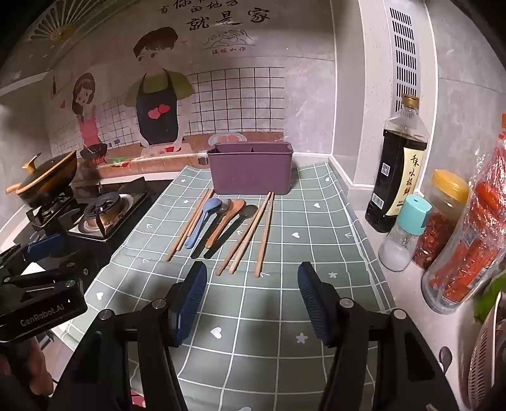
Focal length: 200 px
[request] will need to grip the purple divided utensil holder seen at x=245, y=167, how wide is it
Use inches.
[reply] 7.1 in
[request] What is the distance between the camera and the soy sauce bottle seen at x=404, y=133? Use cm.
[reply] 22.3 cm
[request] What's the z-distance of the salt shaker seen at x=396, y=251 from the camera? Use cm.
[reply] 23.7 cm
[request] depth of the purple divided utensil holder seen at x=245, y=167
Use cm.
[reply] 41.9 cm
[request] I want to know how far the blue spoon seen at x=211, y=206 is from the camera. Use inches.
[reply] 15.6 in
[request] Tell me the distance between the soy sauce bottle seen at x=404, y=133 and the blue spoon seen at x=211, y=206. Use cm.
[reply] 39.2 cm
